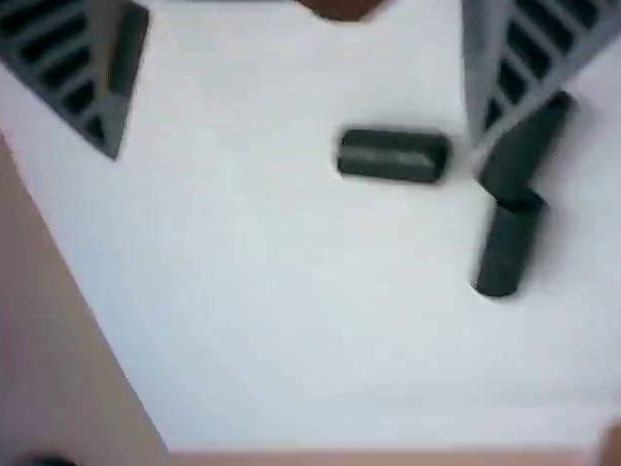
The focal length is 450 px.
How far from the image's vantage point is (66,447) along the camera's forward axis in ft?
0.687

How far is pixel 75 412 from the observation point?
217mm

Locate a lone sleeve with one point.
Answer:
(394,155)

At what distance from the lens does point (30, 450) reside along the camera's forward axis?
20.4 cm

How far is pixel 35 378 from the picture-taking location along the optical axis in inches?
8.57

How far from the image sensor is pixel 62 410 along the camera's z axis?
21.6 centimetres

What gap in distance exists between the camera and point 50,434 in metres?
0.210
